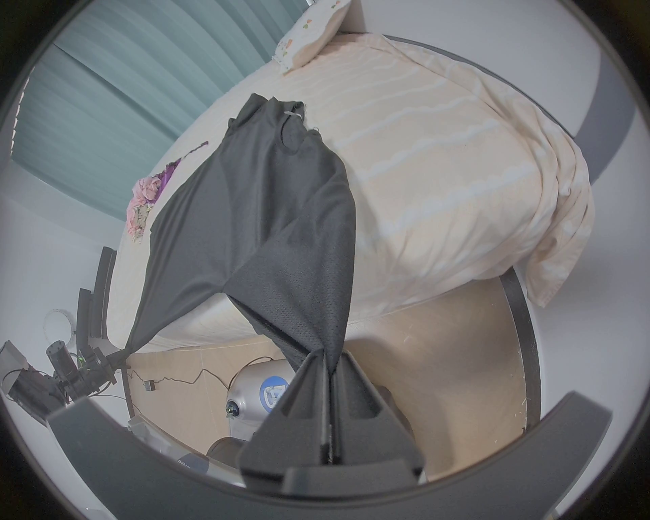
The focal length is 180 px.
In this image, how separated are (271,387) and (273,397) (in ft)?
0.07

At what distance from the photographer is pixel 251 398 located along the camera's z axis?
0.34 metres

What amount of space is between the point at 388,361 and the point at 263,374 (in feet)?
1.19

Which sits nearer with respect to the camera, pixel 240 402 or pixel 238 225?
pixel 238 225

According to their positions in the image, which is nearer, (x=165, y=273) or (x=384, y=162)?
(x=384, y=162)

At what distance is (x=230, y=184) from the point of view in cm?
29.2

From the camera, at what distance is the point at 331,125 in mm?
245

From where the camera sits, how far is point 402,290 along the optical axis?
21.3cm

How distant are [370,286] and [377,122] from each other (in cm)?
23.3

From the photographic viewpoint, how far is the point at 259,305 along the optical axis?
14.0 centimetres

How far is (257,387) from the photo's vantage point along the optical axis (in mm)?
350

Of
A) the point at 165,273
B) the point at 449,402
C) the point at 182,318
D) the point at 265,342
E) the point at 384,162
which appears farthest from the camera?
the point at 265,342

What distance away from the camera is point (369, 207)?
0.589 ft

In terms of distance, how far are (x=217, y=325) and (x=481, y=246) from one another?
1.294 ft

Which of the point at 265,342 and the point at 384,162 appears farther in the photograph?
the point at 265,342

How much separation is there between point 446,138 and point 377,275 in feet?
0.62

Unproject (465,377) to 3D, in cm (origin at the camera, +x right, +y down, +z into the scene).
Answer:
(41.5, 34.6, 36.6)

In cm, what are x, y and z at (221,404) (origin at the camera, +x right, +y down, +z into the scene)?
(-51.5, 72.3, 64.7)

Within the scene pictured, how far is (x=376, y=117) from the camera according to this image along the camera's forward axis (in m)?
0.21

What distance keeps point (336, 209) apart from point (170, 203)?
573 mm

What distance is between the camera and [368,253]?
0.567 feet

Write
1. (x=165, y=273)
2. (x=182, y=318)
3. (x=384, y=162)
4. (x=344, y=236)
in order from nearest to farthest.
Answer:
1. (x=344, y=236)
2. (x=384, y=162)
3. (x=182, y=318)
4. (x=165, y=273)

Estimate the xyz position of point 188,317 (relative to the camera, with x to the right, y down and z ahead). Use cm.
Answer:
(-24.9, 10.6, 26.3)
